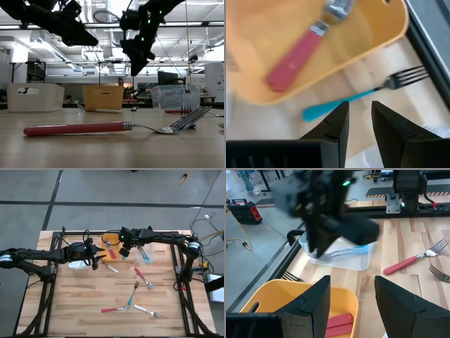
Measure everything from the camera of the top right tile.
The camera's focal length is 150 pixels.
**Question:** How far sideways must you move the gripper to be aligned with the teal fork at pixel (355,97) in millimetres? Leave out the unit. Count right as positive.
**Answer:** -1

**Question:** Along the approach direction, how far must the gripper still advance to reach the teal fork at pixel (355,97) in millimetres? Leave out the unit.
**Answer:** 112

